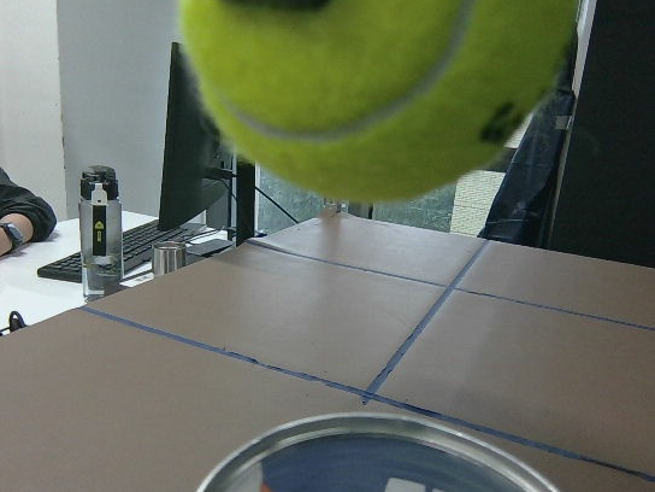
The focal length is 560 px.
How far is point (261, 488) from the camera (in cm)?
42.3
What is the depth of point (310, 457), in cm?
46.5
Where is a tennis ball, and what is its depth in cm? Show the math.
Pixel: (381, 93)
Edge pixels: (200, 88), (549, 88)
Span in pixels = 549 - 200 = 349 px
Actual span: about 6.8 cm
Depth = focal length * actual span / span in pixels = 560 * 6.8 / 349 = 10.9 cm
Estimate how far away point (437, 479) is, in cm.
45.0
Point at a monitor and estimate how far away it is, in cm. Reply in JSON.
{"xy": [199, 169], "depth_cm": 111.3}
